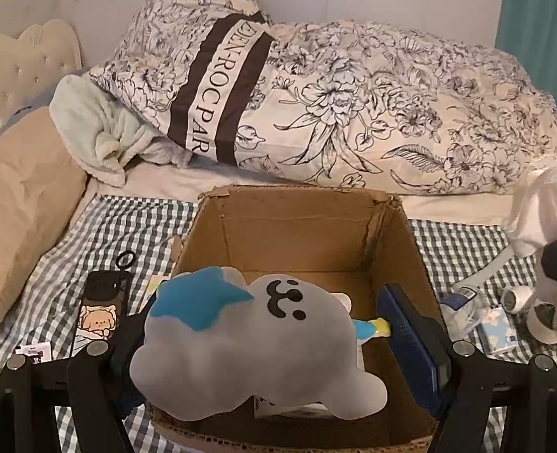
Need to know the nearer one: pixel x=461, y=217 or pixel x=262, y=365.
pixel x=262, y=365
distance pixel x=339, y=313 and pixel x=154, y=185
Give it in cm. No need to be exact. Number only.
61
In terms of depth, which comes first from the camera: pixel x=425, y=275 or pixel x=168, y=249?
pixel x=425, y=275
